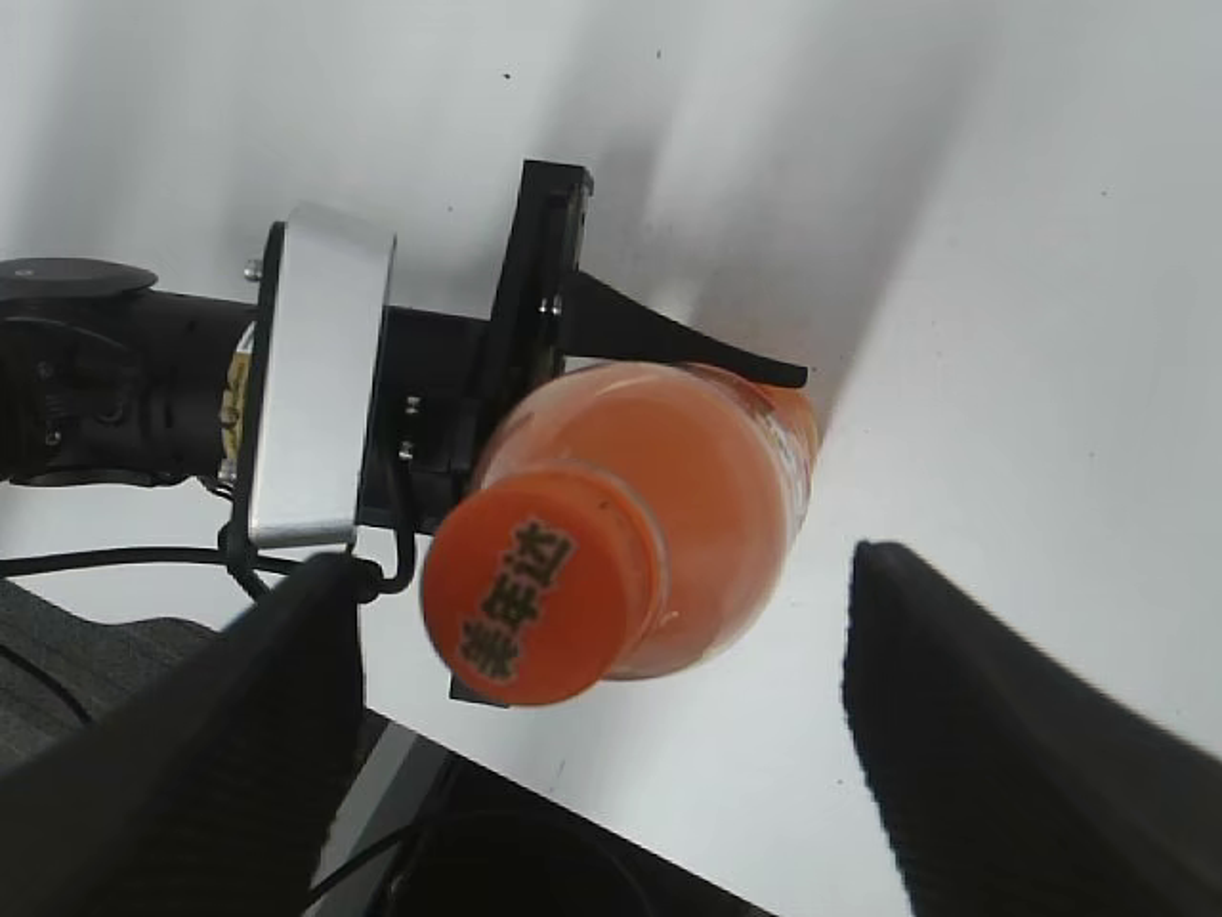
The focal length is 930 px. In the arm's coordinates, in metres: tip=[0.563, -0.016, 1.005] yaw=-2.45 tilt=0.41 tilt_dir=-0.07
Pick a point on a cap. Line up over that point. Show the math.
Cap: at (545, 587)
Where the gripper would land: (606, 619)
Offset right in the image ≈ -0.008 m
Offset up in the image ≈ 0.005 m
Image right, in the arm's axes = (cos(yaw), sin(yaw)) = (cos(-2.45), sin(-2.45)) = (-0.770, -0.638)
Image up, in the arm's axes = (-sin(yaw), cos(yaw)) = (0.638, -0.770)
Move = offset right · image right + offset up · image up = -0.008 · (-0.770, -0.638) + 0.005 · (0.638, -0.770) = (0.009, 0.001) m
New position = tip + move = (0.563, -0.016) + (0.009, 0.001) = (0.572, -0.015) m
Length of the move = √(0.009² + 0.001²) = 0.009 m
Already lined up (within 0.02 m)? 0.009 < 0.02, so yes
